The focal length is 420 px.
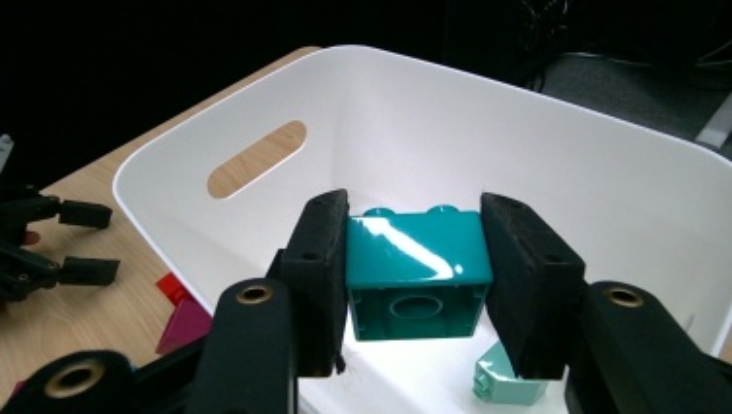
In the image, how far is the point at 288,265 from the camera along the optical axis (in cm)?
7.4

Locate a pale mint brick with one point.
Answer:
(505,379)

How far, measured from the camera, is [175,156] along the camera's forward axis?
25.0cm

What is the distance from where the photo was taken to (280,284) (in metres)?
0.07

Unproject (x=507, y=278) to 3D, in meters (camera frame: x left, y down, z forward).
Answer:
(-0.029, 0.015, 0.084)

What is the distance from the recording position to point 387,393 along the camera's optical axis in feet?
0.86

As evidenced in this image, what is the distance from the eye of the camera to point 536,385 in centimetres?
22.7

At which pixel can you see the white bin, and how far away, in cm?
(647, 175), 19.4 cm

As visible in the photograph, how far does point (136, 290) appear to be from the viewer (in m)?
0.36

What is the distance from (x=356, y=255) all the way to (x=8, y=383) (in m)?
0.36

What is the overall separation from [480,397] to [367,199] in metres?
0.18

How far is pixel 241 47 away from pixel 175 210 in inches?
35.47

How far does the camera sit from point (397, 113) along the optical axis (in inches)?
11.73

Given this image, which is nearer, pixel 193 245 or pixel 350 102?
pixel 193 245

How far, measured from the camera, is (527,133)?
0.760 ft

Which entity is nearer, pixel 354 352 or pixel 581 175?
pixel 581 175

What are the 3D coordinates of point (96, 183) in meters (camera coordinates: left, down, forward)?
(0.303, -0.026, 0.481)

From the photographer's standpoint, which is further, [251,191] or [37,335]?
[37,335]

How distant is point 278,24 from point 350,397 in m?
1.05

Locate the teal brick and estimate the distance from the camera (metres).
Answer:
(414,273), 0.093 metres
